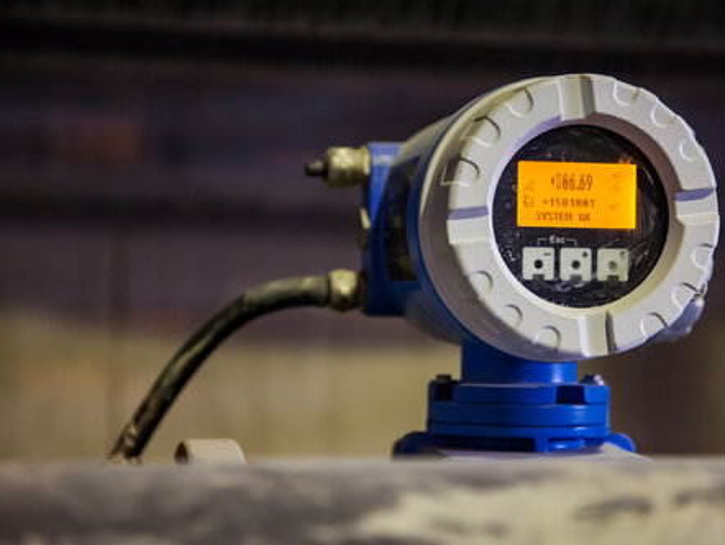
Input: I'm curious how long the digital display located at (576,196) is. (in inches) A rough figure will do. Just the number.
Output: 2
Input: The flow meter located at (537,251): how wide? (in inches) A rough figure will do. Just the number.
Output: 8
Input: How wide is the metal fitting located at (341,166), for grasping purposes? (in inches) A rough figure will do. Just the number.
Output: 1
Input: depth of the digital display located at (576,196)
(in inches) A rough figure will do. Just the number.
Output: 29
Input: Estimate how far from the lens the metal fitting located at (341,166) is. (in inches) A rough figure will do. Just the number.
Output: 35
